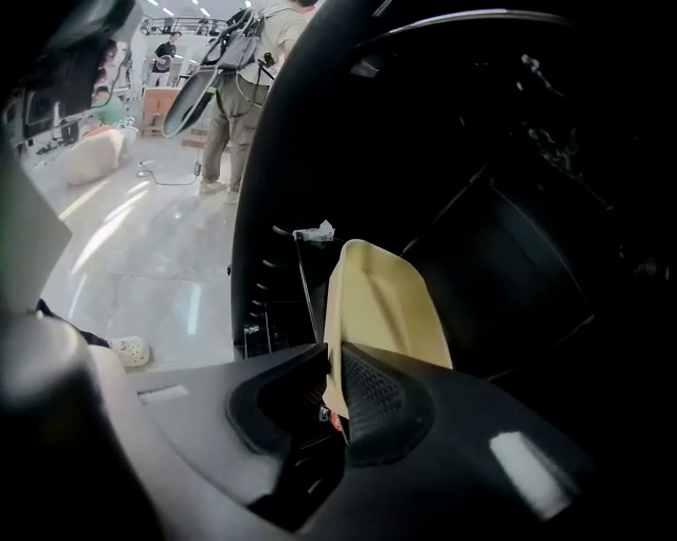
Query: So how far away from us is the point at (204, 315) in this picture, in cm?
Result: Maybe 56.1 cm.
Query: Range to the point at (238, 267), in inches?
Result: Close to 8.7 in.
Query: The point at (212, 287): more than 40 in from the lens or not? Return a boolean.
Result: False
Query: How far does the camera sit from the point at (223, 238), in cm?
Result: It's roughly 89.3 cm from the lens.
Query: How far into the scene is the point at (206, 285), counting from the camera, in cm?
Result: Maybe 65.0 cm.
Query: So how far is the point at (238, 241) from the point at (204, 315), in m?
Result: It comes to 0.637 m.
